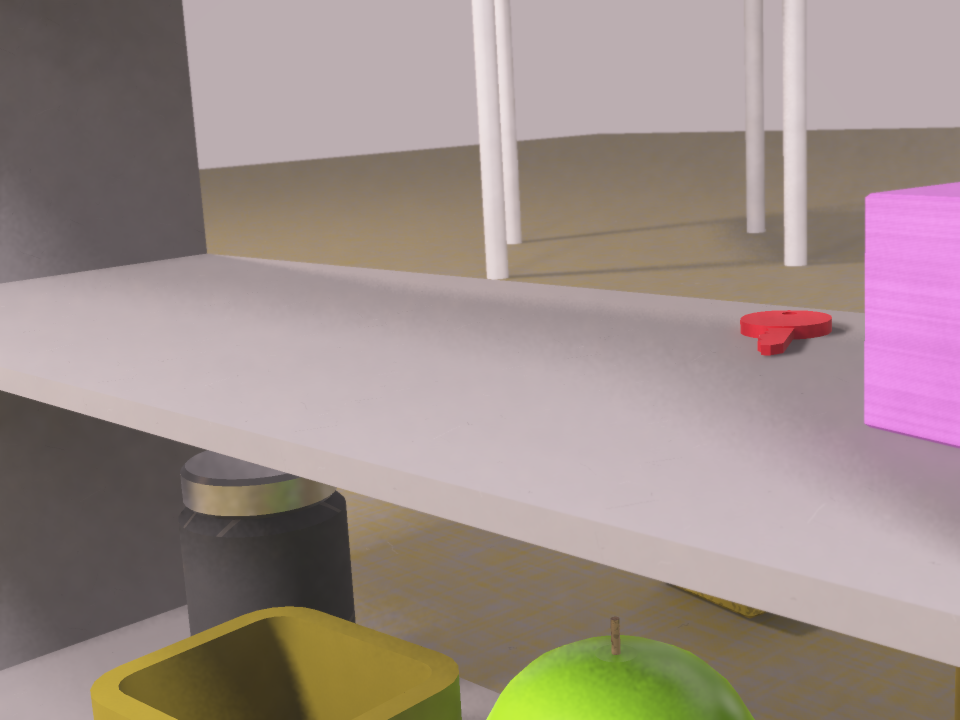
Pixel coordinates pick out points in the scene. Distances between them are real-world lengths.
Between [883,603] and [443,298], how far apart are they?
0.27 meters

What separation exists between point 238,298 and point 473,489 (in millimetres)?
250

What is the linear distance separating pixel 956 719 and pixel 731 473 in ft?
0.76

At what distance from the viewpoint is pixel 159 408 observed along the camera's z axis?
29.0cm

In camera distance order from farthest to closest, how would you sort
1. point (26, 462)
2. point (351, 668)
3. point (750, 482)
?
point (26, 462), point (351, 668), point (750, 482)

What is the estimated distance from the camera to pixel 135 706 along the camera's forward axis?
1.199 feet

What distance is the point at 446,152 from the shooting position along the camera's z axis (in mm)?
5392

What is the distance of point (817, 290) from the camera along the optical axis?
1429mm

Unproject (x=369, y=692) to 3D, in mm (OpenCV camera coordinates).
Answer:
(-35, 104, 404)

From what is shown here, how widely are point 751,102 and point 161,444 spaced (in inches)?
60.47

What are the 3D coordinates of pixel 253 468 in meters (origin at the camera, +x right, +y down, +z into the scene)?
(-0.082, 0.039, 0.466)

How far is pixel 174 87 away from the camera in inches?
22.55

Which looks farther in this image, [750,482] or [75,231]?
[75,231]

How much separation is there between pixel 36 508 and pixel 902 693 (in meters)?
0.36

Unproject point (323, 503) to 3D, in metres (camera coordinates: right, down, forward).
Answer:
(-0.057, 0.053, 0.472)

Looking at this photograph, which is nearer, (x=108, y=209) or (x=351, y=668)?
(x=351, y=668)

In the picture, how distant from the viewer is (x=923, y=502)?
198mm

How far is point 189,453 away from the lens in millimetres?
599

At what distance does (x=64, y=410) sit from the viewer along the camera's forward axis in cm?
55.3

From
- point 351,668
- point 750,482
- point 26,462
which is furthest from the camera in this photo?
point 26,462

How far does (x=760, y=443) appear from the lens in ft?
0.77

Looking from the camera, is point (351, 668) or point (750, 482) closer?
point (750, 482)

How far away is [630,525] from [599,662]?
16.5 cm
